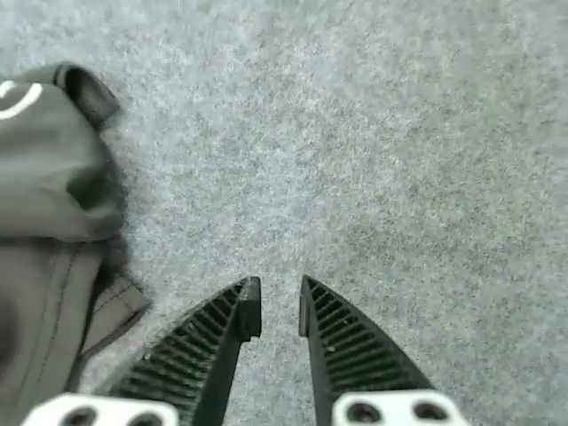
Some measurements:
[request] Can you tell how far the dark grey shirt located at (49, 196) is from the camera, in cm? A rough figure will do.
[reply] 16 cm
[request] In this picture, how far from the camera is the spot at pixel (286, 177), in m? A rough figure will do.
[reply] 0.20 m
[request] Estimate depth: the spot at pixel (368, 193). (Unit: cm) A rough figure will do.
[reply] 20 cm
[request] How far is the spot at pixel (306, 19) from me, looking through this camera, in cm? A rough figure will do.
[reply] 20 cm
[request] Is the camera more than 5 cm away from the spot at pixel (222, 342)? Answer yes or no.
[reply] Yes
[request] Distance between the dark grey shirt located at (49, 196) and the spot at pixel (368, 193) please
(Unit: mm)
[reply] 139 mm
